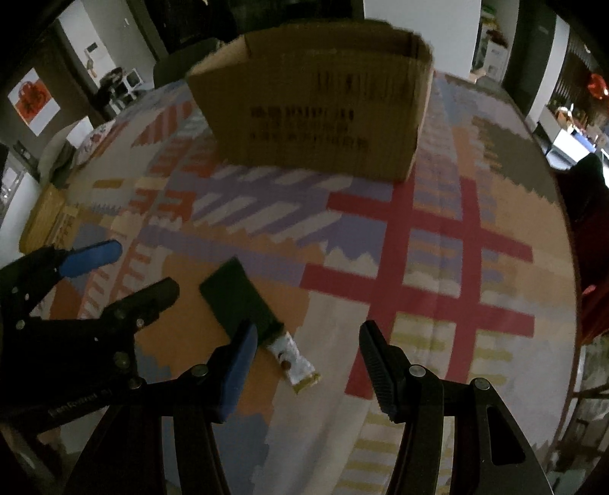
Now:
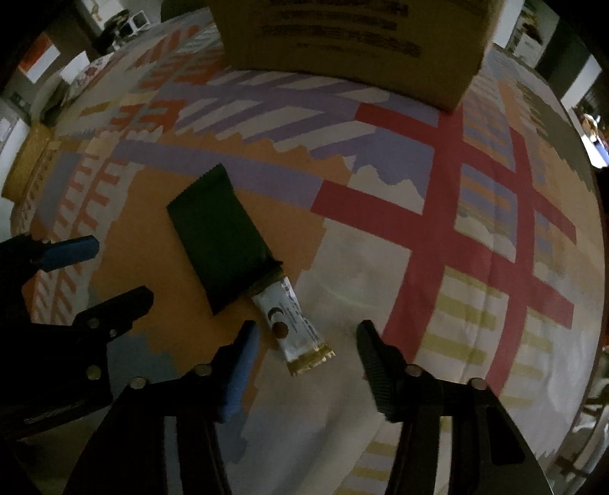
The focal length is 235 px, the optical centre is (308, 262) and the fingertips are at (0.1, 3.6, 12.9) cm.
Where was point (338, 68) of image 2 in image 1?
[311, 163]
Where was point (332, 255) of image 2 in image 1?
[315, 315]
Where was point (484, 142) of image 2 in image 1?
[432, 203]
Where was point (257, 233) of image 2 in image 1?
[265, 304]
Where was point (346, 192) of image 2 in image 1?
[322, 270]
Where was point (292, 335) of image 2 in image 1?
[294, 367]
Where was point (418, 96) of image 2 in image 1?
[375, 175]
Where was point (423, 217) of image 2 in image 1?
[378, 280]
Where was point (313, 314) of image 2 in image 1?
[306, 356]
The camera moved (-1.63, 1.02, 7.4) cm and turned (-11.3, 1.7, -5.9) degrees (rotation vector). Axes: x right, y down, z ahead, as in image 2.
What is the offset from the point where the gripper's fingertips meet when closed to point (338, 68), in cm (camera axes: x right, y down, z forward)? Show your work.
Same point in image 1: (311, 163)
Lens distortion: too large to triangulate
Depth ≈ 15.6 cm
Right of the camera ≈ 2.7 cm
Down from the camera ≈ -17.4 cm
Offset = (right, down, depth) − fingertips = (2.7, -17.4, 15.6) − (0.1, 3.6, 12.9) = (2.6, -21.0, 2.7) cm
Between the fingers? no
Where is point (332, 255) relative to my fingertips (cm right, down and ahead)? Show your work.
Same point in image 1: (315, 315)
Lens distortion: small
Without the rotation = (315, 315) rotated by (11.3, -1.7, 5.9) degrees = (305, 268)
Disparity in x = 305 − 332 = -27 px
Pixels from centre = 305 − 308 = -3 px
Depth = (focal length × move right − pixels from centre × move ahead) / disparity = (235 × (-1.63) − (-3) × 7.4) / (-27) = (-383.05 − (-22.2)) / (-27) = -360.85 / (-27) = 13.4 cm
Right of the camera = (x − centre x) × depth / focal length = (332 − 308) × 13.4 / 235 = 1.4 cm
Down from the camera = (y − centre y) × depth / focal length = (255 − 262) × 13.4 / 235 = -0.4 cm
Offset = (right, down, depth) − fingertips = (1.4, -0.4, 13.4) − (0.1, 3.6, 12.9) = (1.3, -4.0, 0.5) cm
Between the fingers? no
